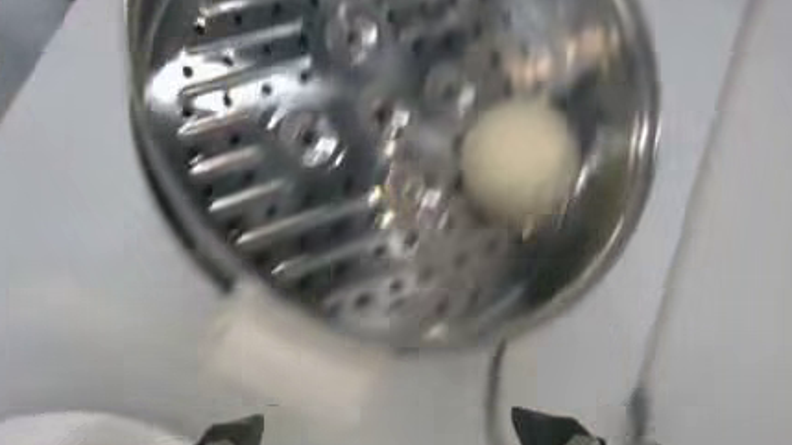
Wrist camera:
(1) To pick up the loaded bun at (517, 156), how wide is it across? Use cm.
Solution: It measures about 7.0 centimeters.
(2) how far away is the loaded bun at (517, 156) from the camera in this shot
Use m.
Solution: Depth: 0.360 meters.
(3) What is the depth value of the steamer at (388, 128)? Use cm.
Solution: It's about 37.8 centimeters away.
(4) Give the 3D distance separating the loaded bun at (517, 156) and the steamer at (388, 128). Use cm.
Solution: They're about 8.1 centimeters apart.
